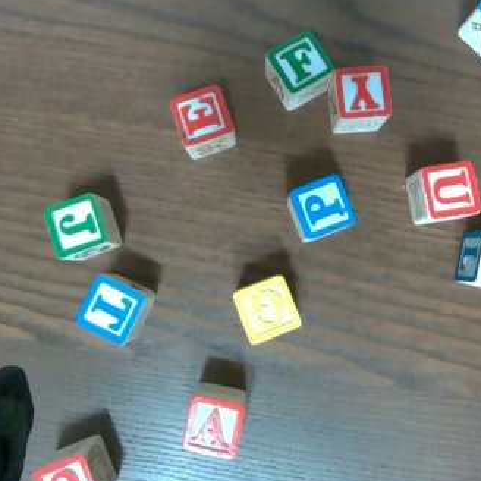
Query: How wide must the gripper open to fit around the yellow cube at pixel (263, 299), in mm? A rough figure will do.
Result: Probably around 30 millimetres.
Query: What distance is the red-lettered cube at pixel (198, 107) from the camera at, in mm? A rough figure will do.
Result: Roughly 272 millimetres.
